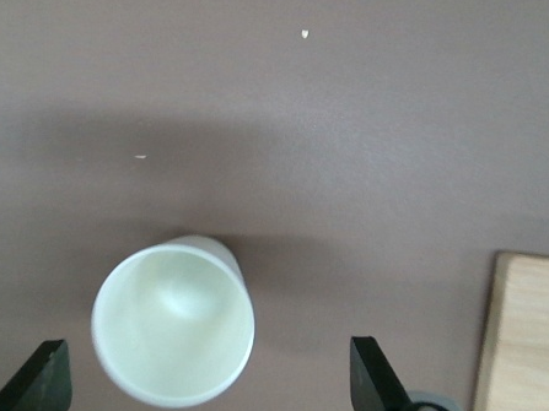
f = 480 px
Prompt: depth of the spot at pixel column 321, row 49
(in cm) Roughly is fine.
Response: 29 cm

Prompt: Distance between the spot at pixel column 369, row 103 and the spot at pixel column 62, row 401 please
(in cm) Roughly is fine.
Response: 23 cm

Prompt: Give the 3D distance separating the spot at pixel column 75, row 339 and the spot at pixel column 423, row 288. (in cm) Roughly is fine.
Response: 22 cm

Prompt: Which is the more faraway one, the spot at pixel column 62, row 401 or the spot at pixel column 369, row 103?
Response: the spot at pixel column 369, row 103

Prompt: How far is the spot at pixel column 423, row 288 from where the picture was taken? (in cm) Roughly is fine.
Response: 31 cm

